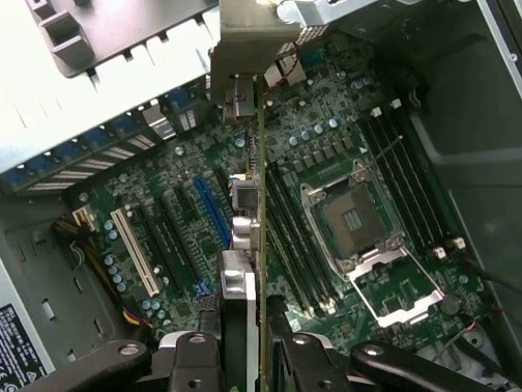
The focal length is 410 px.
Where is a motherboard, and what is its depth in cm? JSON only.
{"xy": [367, 248], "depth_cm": 38.6}
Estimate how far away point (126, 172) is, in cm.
38.4
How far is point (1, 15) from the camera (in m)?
0.402
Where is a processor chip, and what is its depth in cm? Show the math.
Location: (350, 215)
Edge pixels: (341, 195), (365, 248)
Size in the image = sqrt((365 - 341)**2 + (248 - 195)**2) = 58 px
Physical size ~ 5.5 cm
Depth = focal length * physical size / size in the image = 410 * 5.5 / 58 = 38.9 cm
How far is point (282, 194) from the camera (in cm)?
38.5
